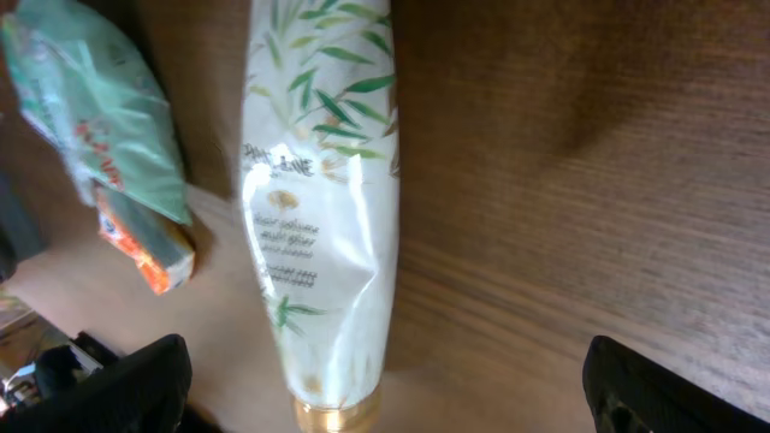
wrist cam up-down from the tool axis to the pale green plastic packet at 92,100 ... up by 4 cm
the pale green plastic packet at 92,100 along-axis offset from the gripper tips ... 12 cm
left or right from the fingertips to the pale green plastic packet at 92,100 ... left
